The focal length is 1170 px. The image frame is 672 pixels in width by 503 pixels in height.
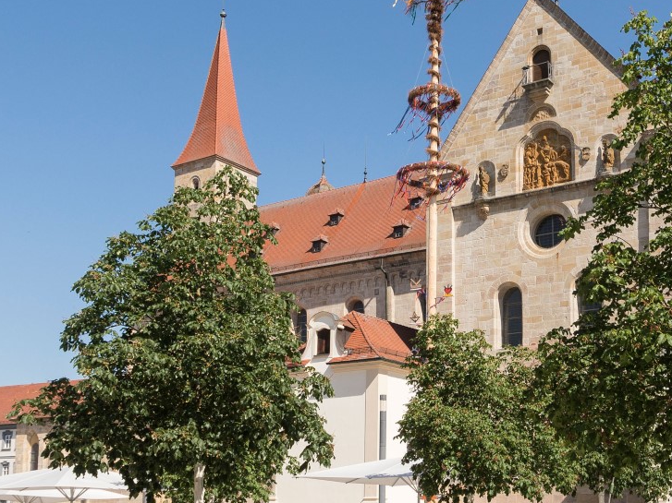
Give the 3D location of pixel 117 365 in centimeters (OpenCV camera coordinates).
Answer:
(-320, 164, 1775)

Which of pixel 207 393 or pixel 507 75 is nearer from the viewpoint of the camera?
pixel 207 393

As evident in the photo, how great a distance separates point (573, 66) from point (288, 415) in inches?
1084

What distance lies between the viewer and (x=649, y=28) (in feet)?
48.7

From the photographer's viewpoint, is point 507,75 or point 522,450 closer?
point 522,450

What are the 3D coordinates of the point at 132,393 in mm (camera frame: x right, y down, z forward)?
(-2912, 2017, 17397)

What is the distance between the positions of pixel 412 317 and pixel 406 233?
4293mm

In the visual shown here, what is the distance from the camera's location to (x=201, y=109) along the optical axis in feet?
215

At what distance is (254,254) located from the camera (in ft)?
62.2

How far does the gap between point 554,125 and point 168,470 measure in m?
27.9

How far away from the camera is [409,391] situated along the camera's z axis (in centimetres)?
4219

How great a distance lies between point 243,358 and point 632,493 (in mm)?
22847

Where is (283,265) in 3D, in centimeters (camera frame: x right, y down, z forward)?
(-251, 61, 5738)

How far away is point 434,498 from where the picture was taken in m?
24.4

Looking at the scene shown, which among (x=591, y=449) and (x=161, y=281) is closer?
(x=591, y=449)

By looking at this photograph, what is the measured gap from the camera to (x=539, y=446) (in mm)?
24396

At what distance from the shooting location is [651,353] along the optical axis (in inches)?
539

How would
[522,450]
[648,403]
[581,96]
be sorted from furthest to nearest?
1. [581,96]
2. [522,450]
3. [648,403]

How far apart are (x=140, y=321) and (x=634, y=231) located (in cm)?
2609

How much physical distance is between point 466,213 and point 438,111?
420 centimetres

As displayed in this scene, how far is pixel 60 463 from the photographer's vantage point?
1880cm

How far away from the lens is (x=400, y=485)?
41231 millimetres

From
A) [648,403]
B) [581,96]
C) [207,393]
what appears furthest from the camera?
[581,96]
